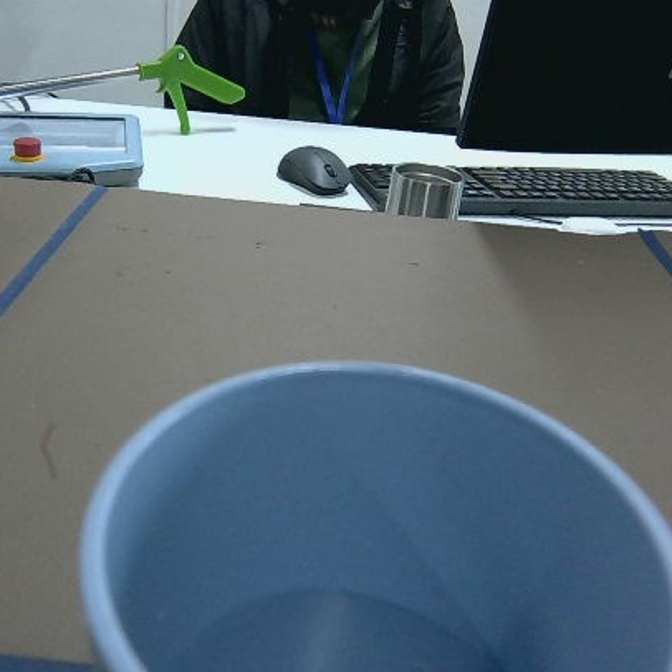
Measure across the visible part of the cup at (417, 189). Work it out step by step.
Real span ≈ 5.4 cm
Opposite edges: (389, 187), (460, 194)
Apparent span = √((460 - 389)² + (194 - 187)²) = 71 px
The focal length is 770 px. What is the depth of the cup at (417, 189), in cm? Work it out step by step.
Depth = focal length · real span / apparent span = 770 · 5.4 / 71 = 58.6 cm
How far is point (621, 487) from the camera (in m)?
0.16
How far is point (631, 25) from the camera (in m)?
0.59
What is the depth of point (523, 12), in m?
0.57
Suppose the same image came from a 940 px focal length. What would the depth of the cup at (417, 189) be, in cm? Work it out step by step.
Depth = focal length · real span / apparent span = 940 · 5.4 / 71 = 71.5 cm
